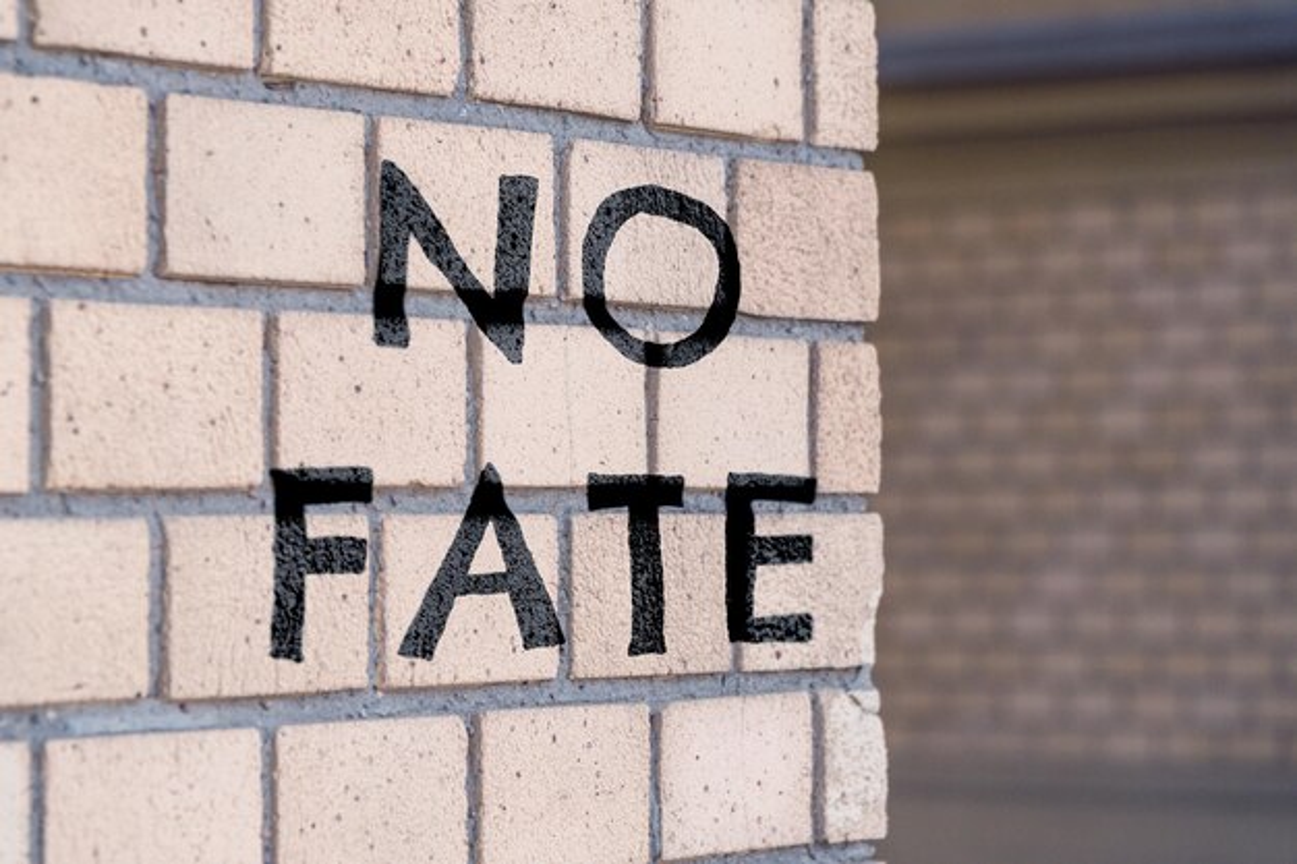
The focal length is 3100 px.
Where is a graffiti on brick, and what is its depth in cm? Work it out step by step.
Location: (490, 485)
Endpoints: (523, 643), (535, 179)
Size in pixels = √((535 - 523)² + (643 - 179)²) = 464 px
Physical size ≈ 25.4 cm
Depth = focal length × physical size / size in pixels = 3100 × 25.4 / 464 = 169.7 cm
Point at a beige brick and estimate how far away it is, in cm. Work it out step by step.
Location: (154, 398)
Endpoints: (50, 386), (260, 409)
Size in pixels = √((260 - 50)² + (409 - 386)²) = 211 px
Physical size ≈ 10.6 cm
Depth = focal length × physical size / size in pixels = 3100 × 10.6 / 211 = 155.7 cm
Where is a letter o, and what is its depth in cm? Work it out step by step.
Location: (684, 216)
Endpoints: (632, 187), (693, 363)
Size in pixels = √((693 - 632)² + (363 - 187)²) = 186 px
Physical size ≈ 10.6 cm
Depth = focal length × physical size / size in pixels = 3100 × 10.6 / 186 = 176.7 cm
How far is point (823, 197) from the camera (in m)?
1.83
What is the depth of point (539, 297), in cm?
171.0
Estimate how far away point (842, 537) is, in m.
1.83
